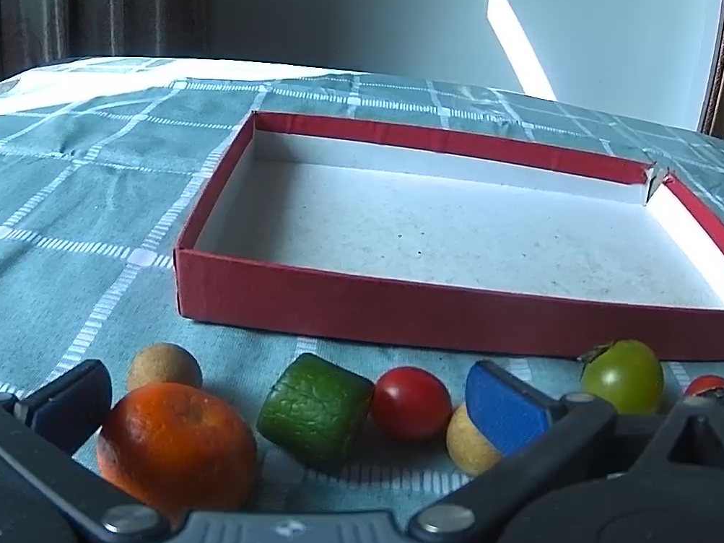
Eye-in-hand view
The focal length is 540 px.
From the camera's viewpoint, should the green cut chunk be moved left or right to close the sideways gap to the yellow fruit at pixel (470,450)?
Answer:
Right
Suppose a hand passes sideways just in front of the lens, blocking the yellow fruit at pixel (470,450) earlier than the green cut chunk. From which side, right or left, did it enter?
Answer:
Right
